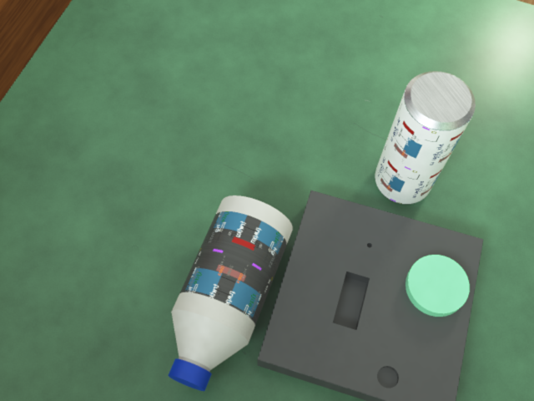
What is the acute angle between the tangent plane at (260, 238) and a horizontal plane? 27 degrees
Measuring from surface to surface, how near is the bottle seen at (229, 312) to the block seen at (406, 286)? 5 mm
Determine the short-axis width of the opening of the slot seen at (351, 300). 20 mm
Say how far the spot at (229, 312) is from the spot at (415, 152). 189 mm
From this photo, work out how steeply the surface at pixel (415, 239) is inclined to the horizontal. 0 degrees
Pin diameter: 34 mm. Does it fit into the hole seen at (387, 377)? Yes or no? no
